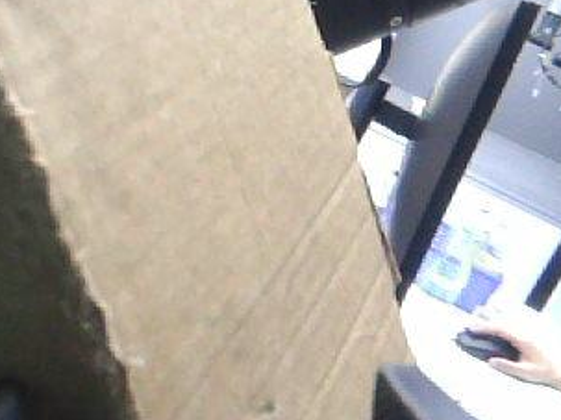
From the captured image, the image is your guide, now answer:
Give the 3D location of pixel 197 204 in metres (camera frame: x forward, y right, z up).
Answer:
(0.141, -0.013, 0.001)

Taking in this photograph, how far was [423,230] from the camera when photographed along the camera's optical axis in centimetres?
88.8

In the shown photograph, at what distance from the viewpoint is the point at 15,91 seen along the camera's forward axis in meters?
0.100

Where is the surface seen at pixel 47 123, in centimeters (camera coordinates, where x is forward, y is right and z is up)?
(10.6, -2.7, 1.0)

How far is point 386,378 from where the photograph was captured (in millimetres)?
114

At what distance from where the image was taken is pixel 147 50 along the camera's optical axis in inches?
5.26

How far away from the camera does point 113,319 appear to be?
112 millimetres

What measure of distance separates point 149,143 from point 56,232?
0.094 feet

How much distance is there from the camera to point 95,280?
110mm

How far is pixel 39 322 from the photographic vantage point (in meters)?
0.109

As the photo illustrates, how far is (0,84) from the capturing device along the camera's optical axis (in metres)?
0.098

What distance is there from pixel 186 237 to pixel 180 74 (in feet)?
0.088

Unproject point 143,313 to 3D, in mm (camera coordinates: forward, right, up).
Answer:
(120, -18, -14)

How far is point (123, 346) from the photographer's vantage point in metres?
0.113
